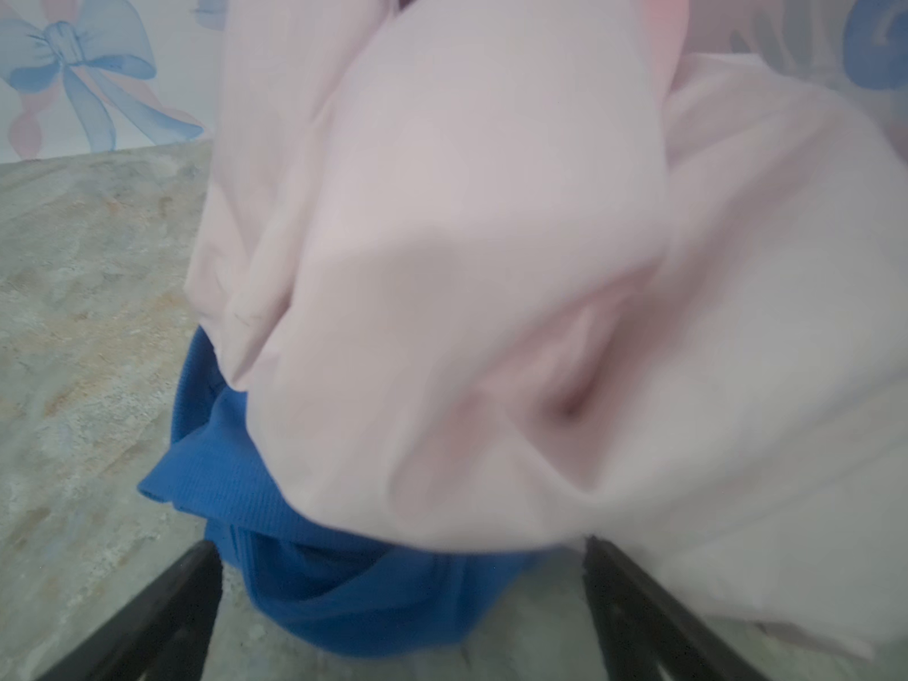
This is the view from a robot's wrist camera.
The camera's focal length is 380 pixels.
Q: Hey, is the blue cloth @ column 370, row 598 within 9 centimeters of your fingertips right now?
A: Yep.
